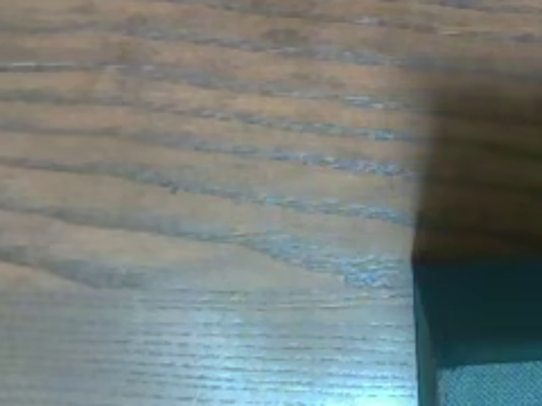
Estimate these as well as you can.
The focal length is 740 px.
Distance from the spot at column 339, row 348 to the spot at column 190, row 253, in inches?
~2.2 in.
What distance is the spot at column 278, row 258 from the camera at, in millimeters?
~235 mm.
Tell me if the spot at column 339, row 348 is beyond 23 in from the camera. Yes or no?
No.
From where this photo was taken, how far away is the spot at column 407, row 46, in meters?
~0.219 m.
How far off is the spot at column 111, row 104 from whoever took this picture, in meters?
~0.235 m.
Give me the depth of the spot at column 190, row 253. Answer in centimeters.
~23.9 cm.
